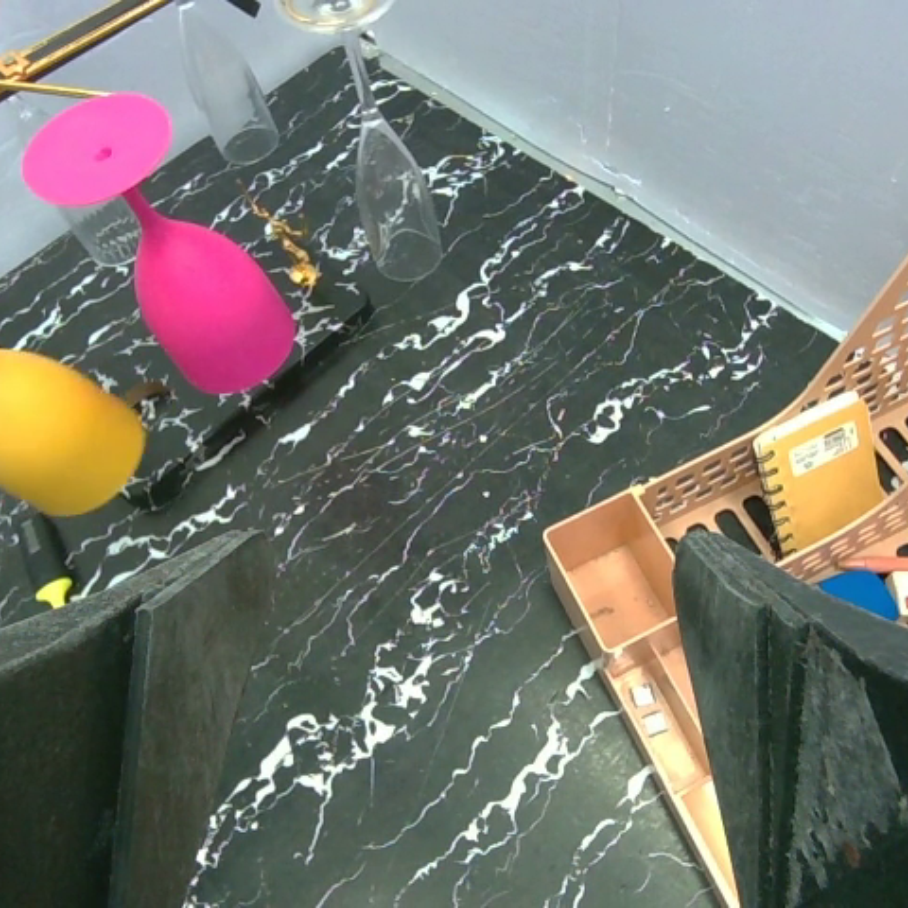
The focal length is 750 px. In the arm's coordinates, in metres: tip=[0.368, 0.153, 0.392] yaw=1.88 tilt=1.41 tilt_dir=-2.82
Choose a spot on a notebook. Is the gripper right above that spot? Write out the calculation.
Notebook: pixel (818, 471)
Spot straight below the gripper: (555, 781)
Gap right in the image: about 0.182 m
Gap up in the image: about 0.172 m
Image right, in the arm's axes = (cos(yaw), sin(yaw)) = (cos(1.88), sin(1.88)) = (-0.304, 0.953)
Image up, in the arm's axes = (-sin(yaw), cos(yaw)) = (-0.953, -0.304)
Move = gap right * image right + gap up * image up = 0.182 * (-0.304, 0.953) + 0.172 * (-0.953, -0.304) = (-0.219, 0.121) m
Target = tip + move = (0.368, 0.153) + (-0.219, 0.121) = (0.149, 0.274) m
Length of the move = sqrt((-0.219)^2 + 0.121^2) = 0.250 m
Lined up (within 0.02 m)? 0.250 >= 0.02, so no
